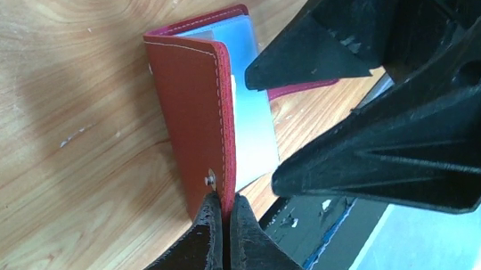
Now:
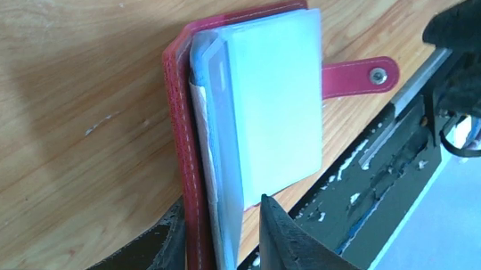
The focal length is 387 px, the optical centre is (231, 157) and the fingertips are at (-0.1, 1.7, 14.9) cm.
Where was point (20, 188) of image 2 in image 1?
[0, 196]
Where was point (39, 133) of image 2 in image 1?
[17, 145]
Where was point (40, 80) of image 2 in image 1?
[18, 97]
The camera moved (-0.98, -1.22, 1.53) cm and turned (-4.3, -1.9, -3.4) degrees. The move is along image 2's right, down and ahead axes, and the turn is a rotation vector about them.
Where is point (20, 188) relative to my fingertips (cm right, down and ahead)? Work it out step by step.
Same point in image 1: (0, 196)
Lens distortion: small
With the camera's turn undone = (0, 196) rotated by (4.3, 1.9, 3.4) degrees = (17, 153)
Parallax in y = 153 - 188 = -35 px
Pixels from centre = 153 - 157 = -4 px
Depth = (focal length · move down - pixels from centre · move ahead) / parallax = (387 · (-1.22) - (-4) · 1.53) / (-35) = (-472.14 - (-6.12)) / (-35) = -466.02 / (-35) = 13.3 cm
Right of the camera ≈ -7.4 cm
Down from the camera ≈ 1.1 cm
From the fingertips = (right, down, depth) - fingertips = (-7.4, 1.1, 13.3) - (-0.1, 1.7, 14.9) = (-7.3, -0.6, -1.6) cm
Between the fingers? no
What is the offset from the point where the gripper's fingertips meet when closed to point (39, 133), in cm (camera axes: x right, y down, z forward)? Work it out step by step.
Same point in image 1: (17, 145)
Lens distortion: small
With the camera's turn undone = (17, 145) rotated by (4.3, 1.9, 3.4) degrees = (34, 104)
Parallax in y = 104 - 133 = -29 px
Pixels from centre = 104 - 157 = -53 px
Depth = (focal length · move down - pixels from centre · move ahead) / parallax = (387 · (-1.22) - (-53) · 1.53) / (-29) = (-472.14 - (-81.09)) / (-29) = -391.05 / (-29) = 13.5 cm
Right of the camera = (x - centre x) · depth / focal length = (39 - 231) · 13.5 / 387 = -6.7 cm
Down from the camera = (y - centre y) · depth / focal length = (133 - 157) · 13.5 / 387 = -0.8 cm
From the fingertips = (right, down, depth) - fingertips = (-6.7, -0.8, 13.5) - (-0.1, 1.7, 14.9) = (-6.6, -2.5, -1.4) cm
Between the fingers? no
